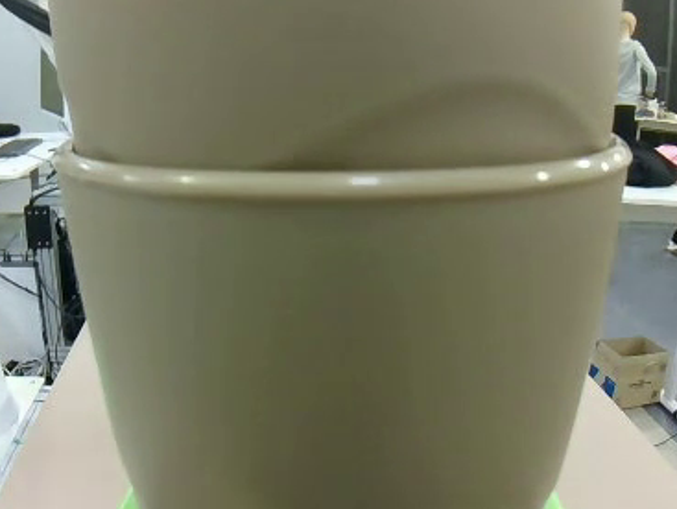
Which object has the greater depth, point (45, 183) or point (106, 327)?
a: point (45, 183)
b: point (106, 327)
a
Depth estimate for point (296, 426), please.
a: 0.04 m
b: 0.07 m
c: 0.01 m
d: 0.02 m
b
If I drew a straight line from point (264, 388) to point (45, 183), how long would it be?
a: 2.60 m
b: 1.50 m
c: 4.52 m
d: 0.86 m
a
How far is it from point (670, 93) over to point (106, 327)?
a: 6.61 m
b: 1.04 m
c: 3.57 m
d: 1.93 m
a
